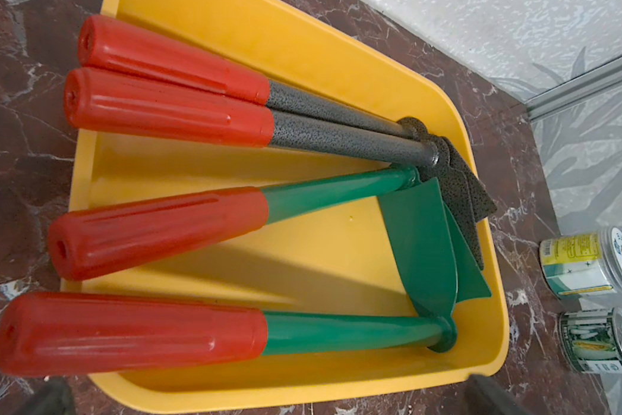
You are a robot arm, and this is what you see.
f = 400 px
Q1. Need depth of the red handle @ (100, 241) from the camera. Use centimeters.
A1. 15.4

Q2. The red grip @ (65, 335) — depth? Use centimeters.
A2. 13.5

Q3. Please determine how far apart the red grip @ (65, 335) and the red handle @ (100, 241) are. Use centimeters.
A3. 3.3

